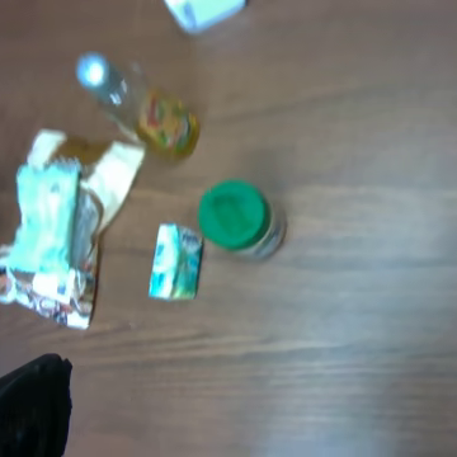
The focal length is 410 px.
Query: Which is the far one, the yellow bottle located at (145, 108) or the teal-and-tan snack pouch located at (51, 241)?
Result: teal-and-tan snack pouch
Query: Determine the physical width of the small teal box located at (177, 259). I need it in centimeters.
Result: 5
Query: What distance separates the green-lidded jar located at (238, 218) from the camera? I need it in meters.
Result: 0.38
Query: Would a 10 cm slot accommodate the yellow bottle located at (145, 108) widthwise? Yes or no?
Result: Yes
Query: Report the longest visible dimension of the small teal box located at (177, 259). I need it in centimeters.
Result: 8
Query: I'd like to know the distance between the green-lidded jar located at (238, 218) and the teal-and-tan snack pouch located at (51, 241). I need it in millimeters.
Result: 242
